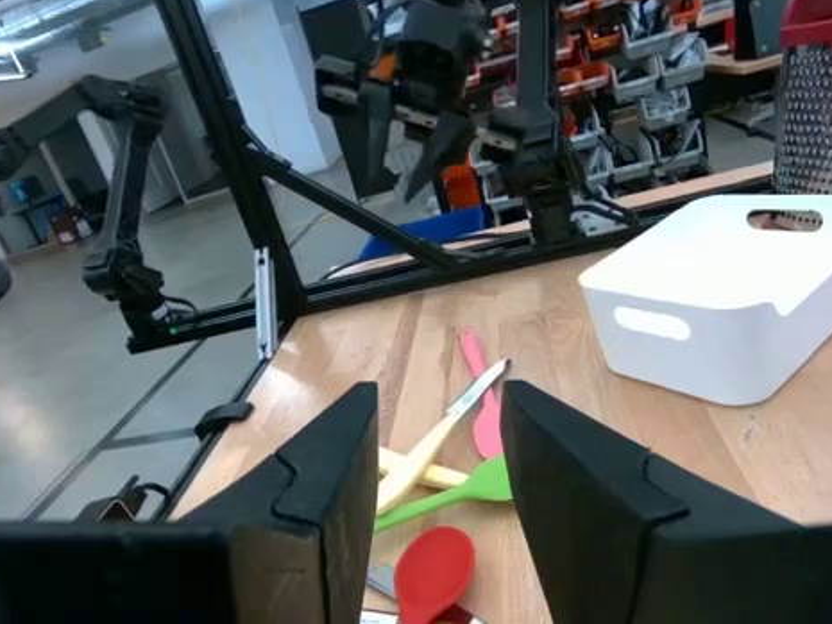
Prompt: If the gripper moved sideways into the pink spatula at (483,428), which side of the gripper, left or right, would trail behind the contact, as the camera sees it?
Response: left

Prompt: Seen from the wrist camera, should the robot steer its gripper left or right to approach the pink spatula at (483,428)?
Response: right

